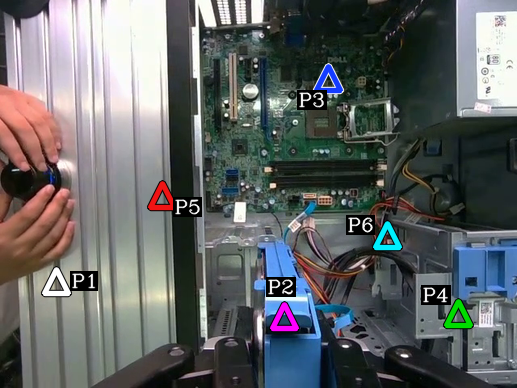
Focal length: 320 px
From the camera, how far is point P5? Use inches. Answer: 18 inches
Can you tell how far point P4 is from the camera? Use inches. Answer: 11 inches
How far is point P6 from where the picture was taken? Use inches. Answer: 16 inches
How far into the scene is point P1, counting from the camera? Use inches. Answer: 18 inches
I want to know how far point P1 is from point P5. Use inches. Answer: 8 inches
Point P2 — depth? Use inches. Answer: 5 inches
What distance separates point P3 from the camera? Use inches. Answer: 17 inches
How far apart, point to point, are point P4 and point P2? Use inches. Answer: 10 inches
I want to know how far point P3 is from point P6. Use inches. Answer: 9 inches
